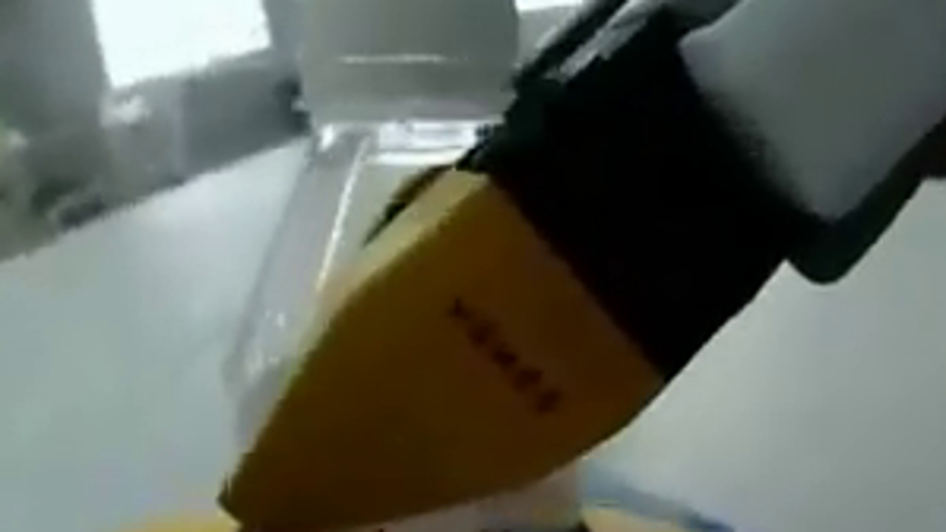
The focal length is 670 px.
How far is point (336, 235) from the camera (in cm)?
9.2
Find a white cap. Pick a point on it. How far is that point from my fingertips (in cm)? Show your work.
Where the fingertips would meet: pixel (393, 492), depth ~ 12.4 cm
White cap: pixel (390, 36), depth ~ 9.1 cm
Ahead = object depth - fingertip depth = 9.1 - 12.4 = -3.3 cm
Right of the fingertips ~ 0.0 cm
Down from the fingertips ~ -7.8 cm
Straight-line distance = sqrt(ahead**2 + right**2 + down**2) = sqrt((-3.3)**2 + 0.0**2 + (-7.8)**2) = 8.5 cm
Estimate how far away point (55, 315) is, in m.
0.630
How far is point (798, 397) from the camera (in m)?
0.306
